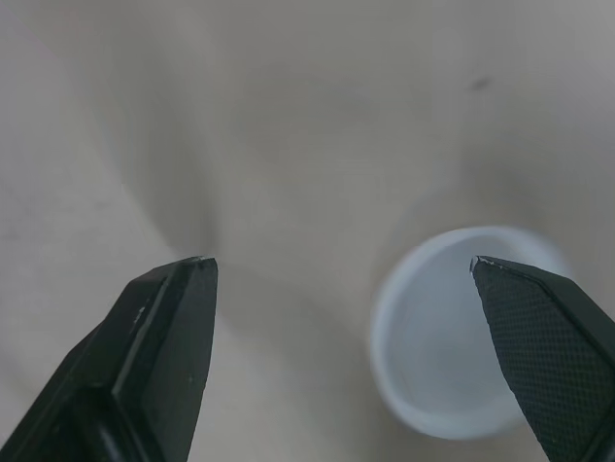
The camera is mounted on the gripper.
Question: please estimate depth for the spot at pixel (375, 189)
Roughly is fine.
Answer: From the lens, the spot at pixel (375, 189) is about 11 cm away.

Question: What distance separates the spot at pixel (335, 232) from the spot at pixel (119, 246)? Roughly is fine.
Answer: The spot at pixel (335, 232) and the spot at pixel (119, 246) are 6 cm apart.

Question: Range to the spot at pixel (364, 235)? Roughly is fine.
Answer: The estimated depth of the spot at pixel (364, 235) from the camera is 12 cm.

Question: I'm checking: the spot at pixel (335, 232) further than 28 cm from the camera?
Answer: no

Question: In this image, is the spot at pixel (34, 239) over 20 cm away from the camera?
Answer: no

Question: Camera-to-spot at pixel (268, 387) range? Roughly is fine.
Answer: The spot at pixel (268, 387) has a depth from the camera of 11 cm.

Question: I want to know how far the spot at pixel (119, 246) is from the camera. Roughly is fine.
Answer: From the lens, the spot at pixel (119, 246) is about 10 cm away.

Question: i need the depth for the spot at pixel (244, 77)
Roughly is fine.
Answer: From the look of it, the spot at pixel (244, 77) is 10 cm from the camera.

